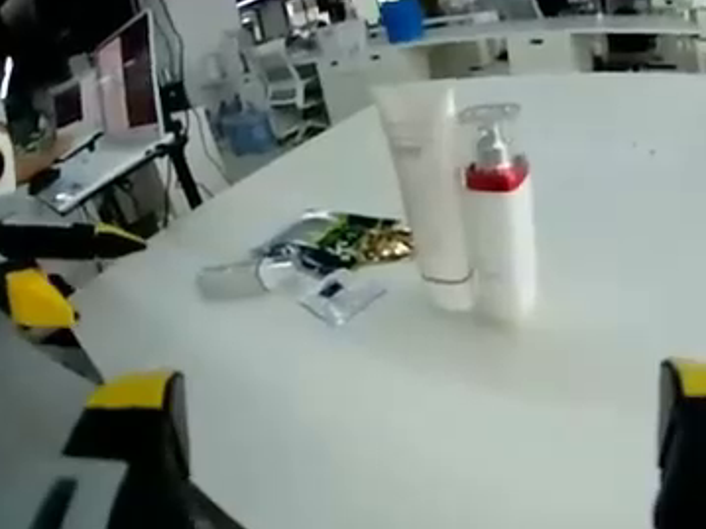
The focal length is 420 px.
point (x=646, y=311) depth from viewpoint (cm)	26
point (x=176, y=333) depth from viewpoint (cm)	41
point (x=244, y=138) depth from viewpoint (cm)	368
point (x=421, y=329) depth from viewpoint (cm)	33
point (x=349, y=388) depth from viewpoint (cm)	30
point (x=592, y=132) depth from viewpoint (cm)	55
